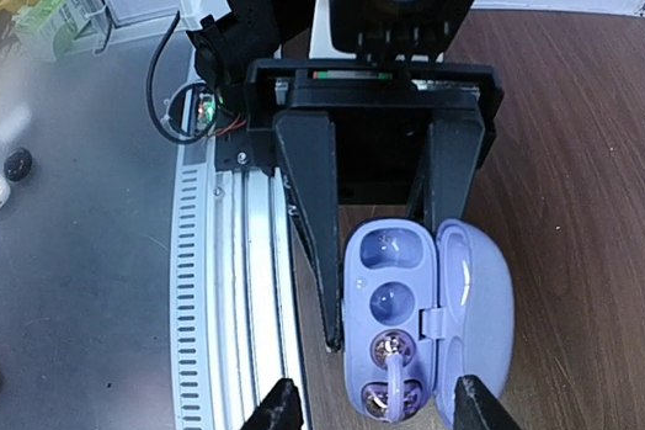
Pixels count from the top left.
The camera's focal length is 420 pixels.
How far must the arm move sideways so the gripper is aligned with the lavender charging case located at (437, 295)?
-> Right by 0.7 in
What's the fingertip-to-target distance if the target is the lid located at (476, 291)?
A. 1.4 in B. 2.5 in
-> A.
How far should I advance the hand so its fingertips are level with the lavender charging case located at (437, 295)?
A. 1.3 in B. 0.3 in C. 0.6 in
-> A.
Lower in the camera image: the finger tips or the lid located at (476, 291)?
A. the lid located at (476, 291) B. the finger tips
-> B.
